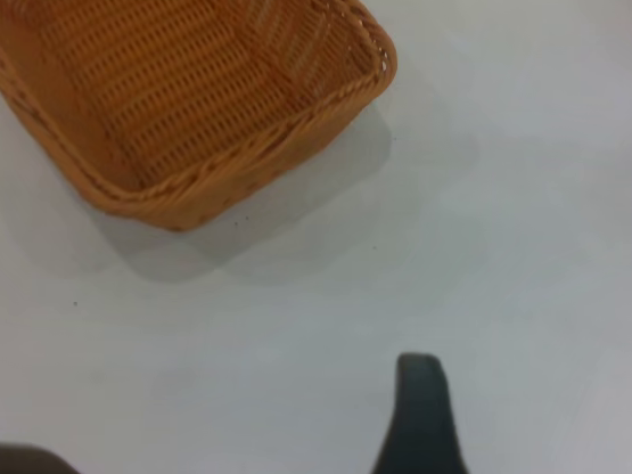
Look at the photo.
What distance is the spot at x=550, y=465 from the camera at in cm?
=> 41.8 cm
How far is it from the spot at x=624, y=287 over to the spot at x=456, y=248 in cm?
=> 11.3 cm
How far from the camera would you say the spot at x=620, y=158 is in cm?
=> 50.9 cm
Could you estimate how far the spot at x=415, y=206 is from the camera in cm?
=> 48.8 cm
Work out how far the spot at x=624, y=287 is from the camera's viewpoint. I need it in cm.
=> 46.7 cm
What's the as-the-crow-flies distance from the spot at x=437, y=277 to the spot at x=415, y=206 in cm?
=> 5.5 cm
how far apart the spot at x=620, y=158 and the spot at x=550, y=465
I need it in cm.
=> 22.9 cm
